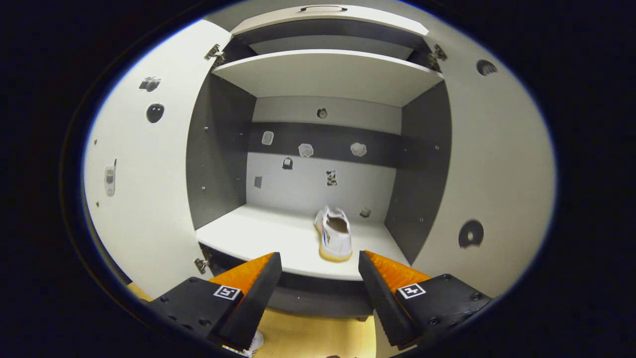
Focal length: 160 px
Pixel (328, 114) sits 18 inches from the camera.
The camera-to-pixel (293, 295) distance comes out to 13 inches.
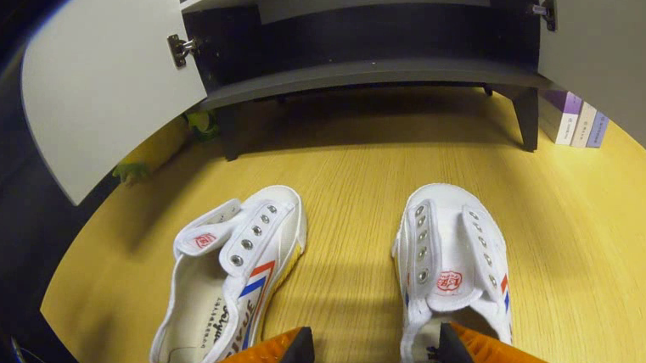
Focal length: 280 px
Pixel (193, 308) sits 7 inches from the camera.
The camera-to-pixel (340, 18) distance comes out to 20 inches.
